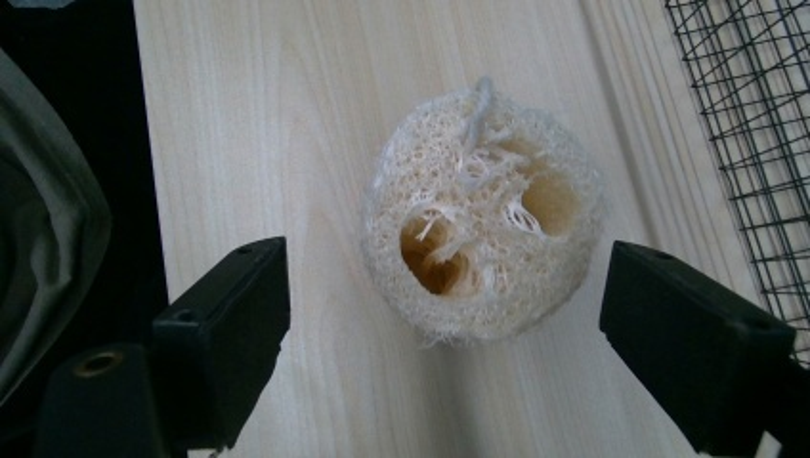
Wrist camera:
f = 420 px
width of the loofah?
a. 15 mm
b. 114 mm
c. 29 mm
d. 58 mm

d

